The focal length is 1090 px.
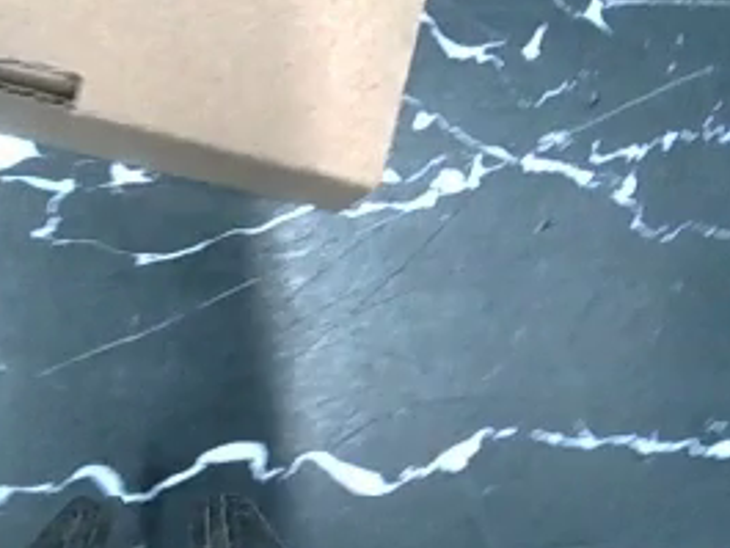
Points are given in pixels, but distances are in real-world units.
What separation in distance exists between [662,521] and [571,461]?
19 millimetres

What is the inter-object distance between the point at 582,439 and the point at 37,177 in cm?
9.7

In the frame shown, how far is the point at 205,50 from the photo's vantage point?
139 millimetres

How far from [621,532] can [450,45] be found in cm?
8.4

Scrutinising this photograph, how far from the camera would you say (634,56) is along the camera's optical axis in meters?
0.181

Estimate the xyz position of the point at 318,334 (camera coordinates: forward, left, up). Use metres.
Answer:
(0.174, 0.008, -0.010)

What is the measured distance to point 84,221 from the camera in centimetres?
16.8

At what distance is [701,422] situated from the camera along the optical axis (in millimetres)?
185

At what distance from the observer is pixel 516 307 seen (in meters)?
0.180

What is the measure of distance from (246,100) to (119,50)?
0.056 ft

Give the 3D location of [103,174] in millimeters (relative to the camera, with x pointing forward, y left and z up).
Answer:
(168, 41, 15)

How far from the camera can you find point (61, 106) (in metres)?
0.139

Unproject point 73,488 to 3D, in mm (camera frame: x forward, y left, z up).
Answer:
(169, 47, -35)

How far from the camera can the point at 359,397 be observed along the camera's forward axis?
0.176 metres

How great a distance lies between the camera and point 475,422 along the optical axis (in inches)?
7.05

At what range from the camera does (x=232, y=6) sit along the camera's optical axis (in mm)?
140

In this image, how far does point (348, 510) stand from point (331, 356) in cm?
2.6

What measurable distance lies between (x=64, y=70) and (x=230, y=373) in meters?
0.057
